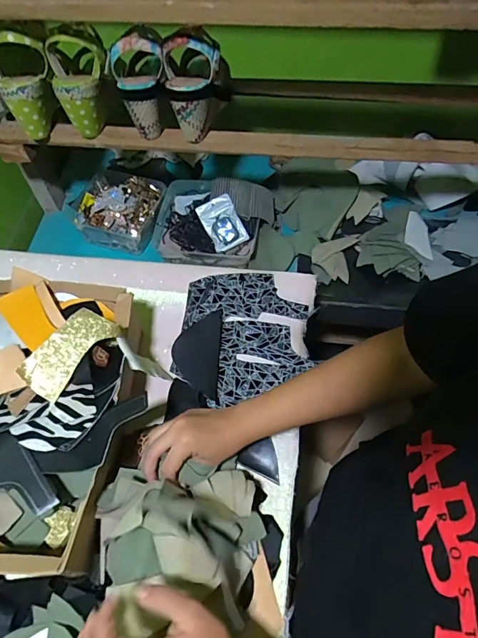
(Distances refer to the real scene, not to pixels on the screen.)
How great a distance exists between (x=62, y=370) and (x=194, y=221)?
0.43m

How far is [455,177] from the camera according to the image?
2.891ft

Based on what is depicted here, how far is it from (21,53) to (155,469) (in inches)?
24.60

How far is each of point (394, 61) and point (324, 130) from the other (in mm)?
235

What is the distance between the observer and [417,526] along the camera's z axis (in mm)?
219

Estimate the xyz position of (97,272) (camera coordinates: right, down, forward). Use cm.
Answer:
(-22.6, -7.5, 68.3)

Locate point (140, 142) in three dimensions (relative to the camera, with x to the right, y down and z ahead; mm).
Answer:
(-157, -280, 677)

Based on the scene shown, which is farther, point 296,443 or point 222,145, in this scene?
point 222,145

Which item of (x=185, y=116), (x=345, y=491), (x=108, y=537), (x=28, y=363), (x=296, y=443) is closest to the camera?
(x=345, y=491)

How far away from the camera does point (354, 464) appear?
0.32 m

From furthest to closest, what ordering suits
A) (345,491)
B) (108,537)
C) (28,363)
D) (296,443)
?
(296,443) → (28,363) → (108,537) → (345,491)

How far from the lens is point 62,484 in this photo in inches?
18.96

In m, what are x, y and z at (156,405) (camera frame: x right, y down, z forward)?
(-0.113, 0.119, 0.585)

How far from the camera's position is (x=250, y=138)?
2.161 ft

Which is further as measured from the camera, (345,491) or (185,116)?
(185,116)

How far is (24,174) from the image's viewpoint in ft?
2.77

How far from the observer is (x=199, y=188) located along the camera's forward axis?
0.89 metres

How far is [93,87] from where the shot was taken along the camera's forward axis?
0.60 meters

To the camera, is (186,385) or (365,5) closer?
(365,5)

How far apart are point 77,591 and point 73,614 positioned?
0.02m

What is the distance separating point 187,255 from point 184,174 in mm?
293

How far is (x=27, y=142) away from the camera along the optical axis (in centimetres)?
69.6
